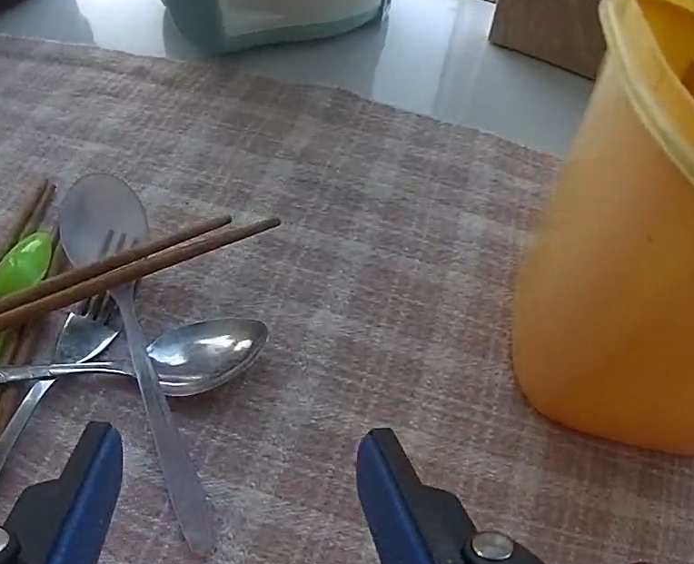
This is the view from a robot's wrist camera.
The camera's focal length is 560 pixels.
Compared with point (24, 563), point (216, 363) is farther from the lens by 127 mm.
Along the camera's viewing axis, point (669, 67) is 110 mm out.
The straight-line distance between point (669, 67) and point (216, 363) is 169 mm.
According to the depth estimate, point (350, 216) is 259 mm from the camera.
